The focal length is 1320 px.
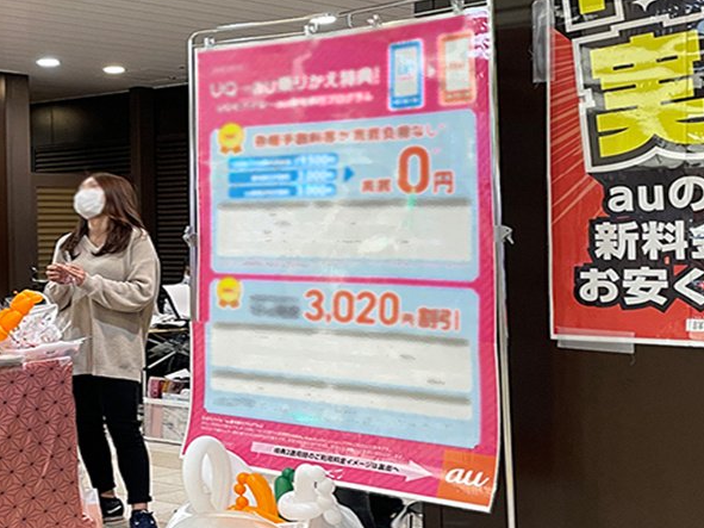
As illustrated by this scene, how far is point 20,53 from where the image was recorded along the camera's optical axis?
24.6ft

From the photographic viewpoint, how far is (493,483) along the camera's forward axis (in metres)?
2.89

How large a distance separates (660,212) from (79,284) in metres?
2.43

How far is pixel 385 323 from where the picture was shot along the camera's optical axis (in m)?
3.04

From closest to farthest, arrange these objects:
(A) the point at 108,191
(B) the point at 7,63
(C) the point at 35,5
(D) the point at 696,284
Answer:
(D) the point at 696,284
(A) the point at 108,191
(C) the point at 35,5
(B) the point at 7,63

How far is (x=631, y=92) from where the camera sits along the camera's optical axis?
118 inches

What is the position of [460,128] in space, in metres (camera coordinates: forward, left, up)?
(2.91, -0.23, 0.30)

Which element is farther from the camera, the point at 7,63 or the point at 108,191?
the point at 7,63

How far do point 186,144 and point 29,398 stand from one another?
617 centimetres

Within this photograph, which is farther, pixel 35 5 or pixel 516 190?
pixel 35 5

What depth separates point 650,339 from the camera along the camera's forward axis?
301 cm

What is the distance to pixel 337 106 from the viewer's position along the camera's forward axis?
3.09 metres

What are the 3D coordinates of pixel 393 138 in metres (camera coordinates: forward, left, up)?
(3.01, -0.09, 0.28)

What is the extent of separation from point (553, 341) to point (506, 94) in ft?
1.95

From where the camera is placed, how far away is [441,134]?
2944mm

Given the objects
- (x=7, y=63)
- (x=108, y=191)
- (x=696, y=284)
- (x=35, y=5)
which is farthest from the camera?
(x=7, y=63)

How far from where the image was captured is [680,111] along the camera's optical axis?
2923 millimetres

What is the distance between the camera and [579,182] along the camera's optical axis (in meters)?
3.08

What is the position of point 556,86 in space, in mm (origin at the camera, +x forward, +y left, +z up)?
(3101, -462, 407)

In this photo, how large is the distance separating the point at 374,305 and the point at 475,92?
535 millimetres

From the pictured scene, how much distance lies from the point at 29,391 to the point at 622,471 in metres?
1.97

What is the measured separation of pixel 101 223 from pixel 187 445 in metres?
1.94
